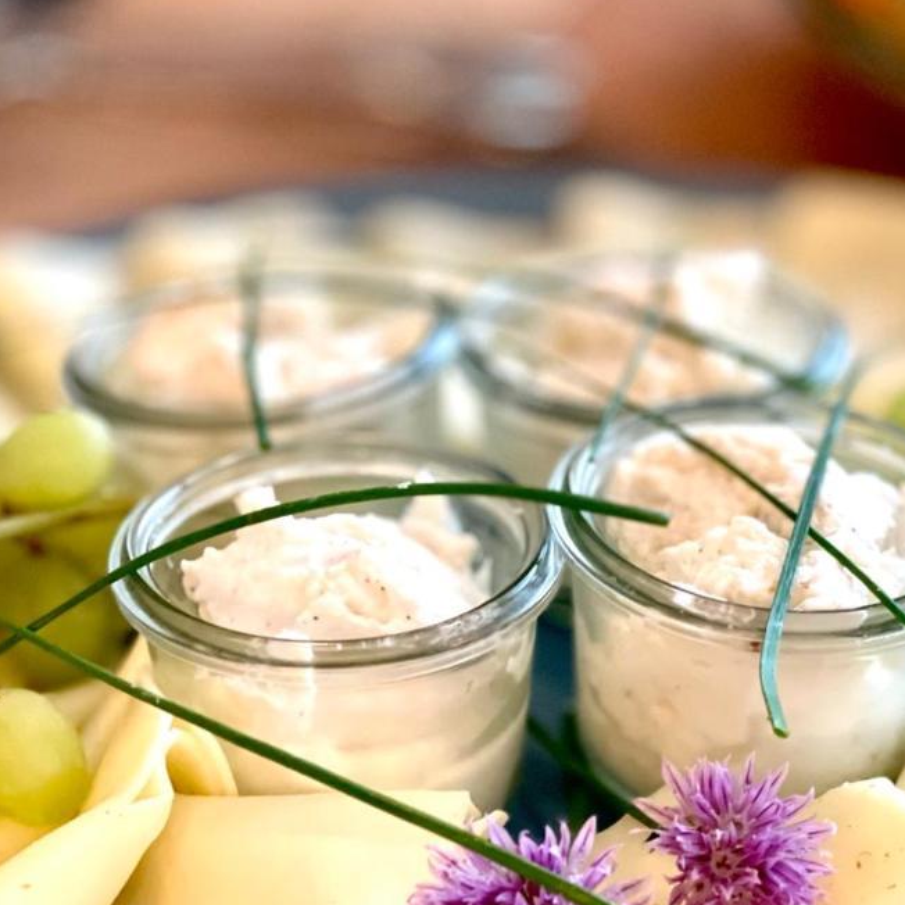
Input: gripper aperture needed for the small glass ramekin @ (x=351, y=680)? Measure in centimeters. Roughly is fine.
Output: 6 centimeters
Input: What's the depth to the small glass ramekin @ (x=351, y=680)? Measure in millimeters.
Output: 353 millimeters
